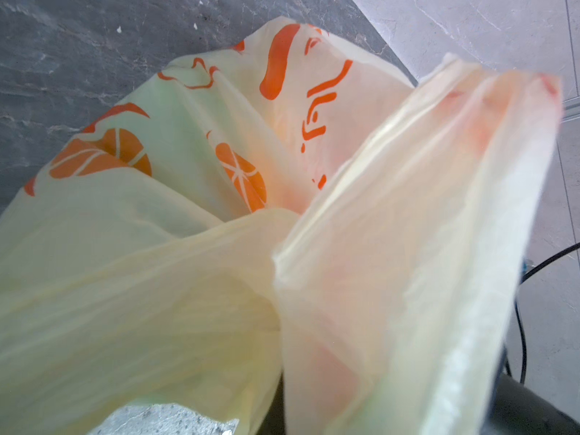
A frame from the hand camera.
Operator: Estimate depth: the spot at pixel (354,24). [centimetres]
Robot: approx. 35.6 cm
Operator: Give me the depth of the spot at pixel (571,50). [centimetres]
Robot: approx. 40.4 cm
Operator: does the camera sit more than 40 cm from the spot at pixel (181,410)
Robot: no
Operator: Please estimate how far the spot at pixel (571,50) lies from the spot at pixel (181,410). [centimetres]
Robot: approx. 77.3 cm
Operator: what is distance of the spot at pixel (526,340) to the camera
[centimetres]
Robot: approx. 52.7 cm
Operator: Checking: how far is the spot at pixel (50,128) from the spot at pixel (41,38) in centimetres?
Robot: approx. 5.1 cm
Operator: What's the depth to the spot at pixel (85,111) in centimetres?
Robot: approx. 16.1 cm
